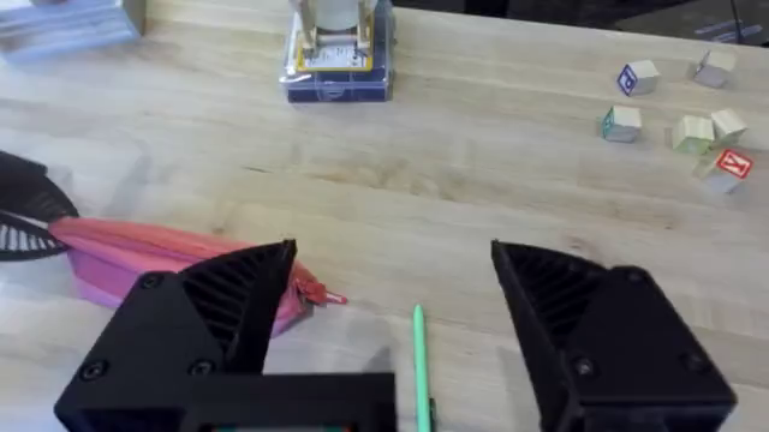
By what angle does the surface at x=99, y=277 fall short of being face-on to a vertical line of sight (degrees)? 62
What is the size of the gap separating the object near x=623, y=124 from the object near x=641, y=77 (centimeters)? 5
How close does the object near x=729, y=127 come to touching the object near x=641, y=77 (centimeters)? 7
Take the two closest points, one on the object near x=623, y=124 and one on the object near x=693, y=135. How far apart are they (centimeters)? 4
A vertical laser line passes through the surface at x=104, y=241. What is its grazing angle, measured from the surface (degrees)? 73
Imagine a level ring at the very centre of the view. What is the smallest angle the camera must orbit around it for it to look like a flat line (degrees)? 62
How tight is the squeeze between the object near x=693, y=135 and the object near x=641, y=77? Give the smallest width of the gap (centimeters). 6
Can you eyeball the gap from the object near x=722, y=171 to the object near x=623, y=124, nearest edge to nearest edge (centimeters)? 7
